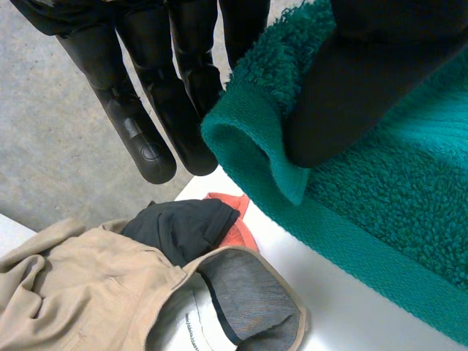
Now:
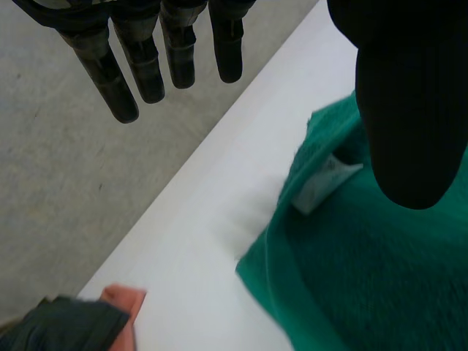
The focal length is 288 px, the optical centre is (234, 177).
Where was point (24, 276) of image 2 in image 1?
[119, 193]
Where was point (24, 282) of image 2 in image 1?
[119, 199]
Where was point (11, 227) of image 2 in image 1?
[108, 147]
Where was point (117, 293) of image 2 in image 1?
[220, 198]
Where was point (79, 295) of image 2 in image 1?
hidden
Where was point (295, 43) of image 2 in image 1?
out of view
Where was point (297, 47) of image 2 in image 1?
out of view
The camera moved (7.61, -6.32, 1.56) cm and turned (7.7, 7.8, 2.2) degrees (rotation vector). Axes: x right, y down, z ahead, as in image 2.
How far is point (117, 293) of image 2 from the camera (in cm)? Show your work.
Same point in image 1: (220, 198)
Lens distortion: small
With the camera's turn undone = (220, 198) rotated by (-7.7, -7.8, -2.2) degrees = (181, 240)
Shift in x = 181 - 117 = 64 px
Pixels from centre = 181 - 234 = -53 px
Depth = (focal length * move right - pixels from centre * move ahead) / shift = (288 * 7.61 - (-53) * 1.56) / 64 = (2191.68 - (-82.68)) / 64 = 2274.36 / 64 = 35.5 cm
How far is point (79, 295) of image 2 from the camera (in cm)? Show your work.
Same point in image 1: hidden, so can't triangulate
Estimated depth ~ 55.1 cm
